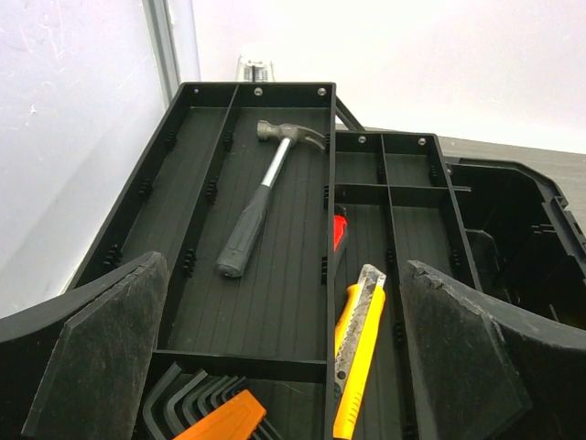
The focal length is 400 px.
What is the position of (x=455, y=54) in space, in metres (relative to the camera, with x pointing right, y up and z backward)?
(0.253, 0.258, -0.615)

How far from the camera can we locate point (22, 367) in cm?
6.7

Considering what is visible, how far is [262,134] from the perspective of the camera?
35.4 centimetres

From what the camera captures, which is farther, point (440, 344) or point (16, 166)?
point (16, 166)

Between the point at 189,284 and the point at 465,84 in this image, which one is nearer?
the point at 189,284

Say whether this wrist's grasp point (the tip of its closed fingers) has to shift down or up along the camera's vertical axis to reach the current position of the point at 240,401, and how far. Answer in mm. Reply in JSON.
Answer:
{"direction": "down", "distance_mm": 71}

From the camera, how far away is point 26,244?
425 millimetres

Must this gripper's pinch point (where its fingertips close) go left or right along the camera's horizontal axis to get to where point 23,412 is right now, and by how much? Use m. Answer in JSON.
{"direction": "left", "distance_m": 0.043}

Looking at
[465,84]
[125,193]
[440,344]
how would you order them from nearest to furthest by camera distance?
1. [440,344]
2. [125,193]
3. [465,84]

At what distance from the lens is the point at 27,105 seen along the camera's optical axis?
40.2 cm

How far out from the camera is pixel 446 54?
0.617 m

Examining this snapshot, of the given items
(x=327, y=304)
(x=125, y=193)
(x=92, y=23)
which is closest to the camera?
(x=327, y=304)

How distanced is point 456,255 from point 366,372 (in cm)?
13.0

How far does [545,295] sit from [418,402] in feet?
0.786

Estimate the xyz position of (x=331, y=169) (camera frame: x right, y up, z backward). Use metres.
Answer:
(0.029, 0.038, -0.295)

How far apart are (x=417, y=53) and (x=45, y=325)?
2.166ft

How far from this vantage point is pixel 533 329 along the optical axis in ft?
0.262

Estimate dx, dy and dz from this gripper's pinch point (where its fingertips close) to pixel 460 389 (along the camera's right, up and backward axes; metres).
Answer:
(0.045, -0.023, 0.053)

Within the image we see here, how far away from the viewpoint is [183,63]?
69.4 centimetres

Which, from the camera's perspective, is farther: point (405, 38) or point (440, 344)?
point (405, 38)

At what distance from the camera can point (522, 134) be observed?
2.245 feet

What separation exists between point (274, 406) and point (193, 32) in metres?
0.629

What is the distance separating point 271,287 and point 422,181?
222mm

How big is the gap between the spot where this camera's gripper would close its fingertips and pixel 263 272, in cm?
11.7

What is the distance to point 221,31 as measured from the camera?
2.135 ft

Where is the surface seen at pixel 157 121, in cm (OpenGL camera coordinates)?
(-24.0, 17.3, -69.6)

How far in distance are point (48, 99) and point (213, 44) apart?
0.320 m
